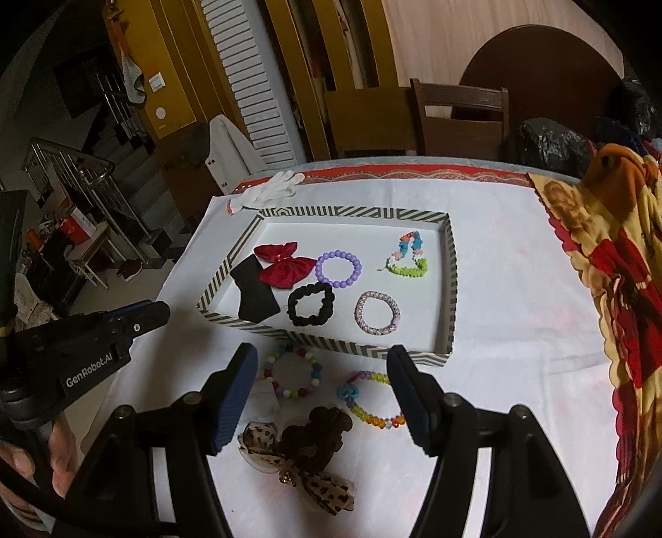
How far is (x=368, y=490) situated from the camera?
17.8 cm

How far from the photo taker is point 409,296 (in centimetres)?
30.3

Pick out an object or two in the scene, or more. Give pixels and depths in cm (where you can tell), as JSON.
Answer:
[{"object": "striped tray", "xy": [451, 289], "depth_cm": 27.2}, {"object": "leopard bow", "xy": [306, 467], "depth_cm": 18.9}, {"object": "white worktop", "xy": [517, 314], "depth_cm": 24.8}, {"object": "round-bead bracelet", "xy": [291, 374]}, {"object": "fuzzy brown scrunchie", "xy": [318, 430], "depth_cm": 21.3}]

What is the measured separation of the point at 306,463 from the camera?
0.194 metres

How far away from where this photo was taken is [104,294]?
189.7 centimetres

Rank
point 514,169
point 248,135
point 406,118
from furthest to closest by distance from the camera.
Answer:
point 248,135, point 406,118, point 514,169

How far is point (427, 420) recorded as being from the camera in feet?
0.222

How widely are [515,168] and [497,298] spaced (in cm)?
44.1

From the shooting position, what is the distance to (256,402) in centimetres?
23.0

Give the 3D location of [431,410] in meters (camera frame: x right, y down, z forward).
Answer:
(0.036, 0.041, 0.069)

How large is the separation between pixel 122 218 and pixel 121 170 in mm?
872

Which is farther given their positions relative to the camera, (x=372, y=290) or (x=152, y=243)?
(x=152, y=243)

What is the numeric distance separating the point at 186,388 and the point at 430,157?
2.253 feet

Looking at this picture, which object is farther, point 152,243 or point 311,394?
point 152,243

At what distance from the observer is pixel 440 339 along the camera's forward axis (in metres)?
0.256

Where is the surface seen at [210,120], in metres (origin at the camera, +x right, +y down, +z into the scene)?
(-0.485, -0.726, 0.884)

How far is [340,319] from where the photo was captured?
1.007 feet

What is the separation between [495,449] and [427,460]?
17.7 cm
